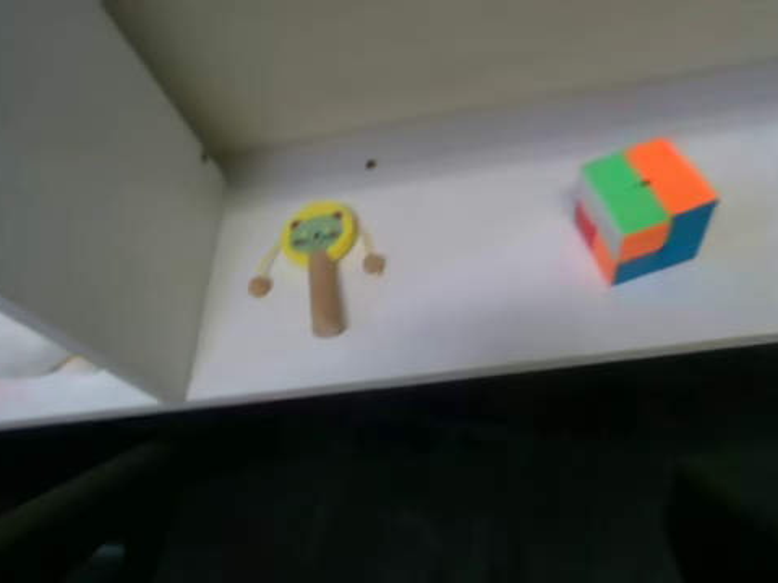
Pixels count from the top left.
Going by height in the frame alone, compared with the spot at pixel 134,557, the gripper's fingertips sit higher.
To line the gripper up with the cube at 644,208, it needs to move 10.6 centimeters right.
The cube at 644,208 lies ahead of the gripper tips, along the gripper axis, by 18.6 centimeters.
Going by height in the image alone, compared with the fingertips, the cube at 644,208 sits higher.
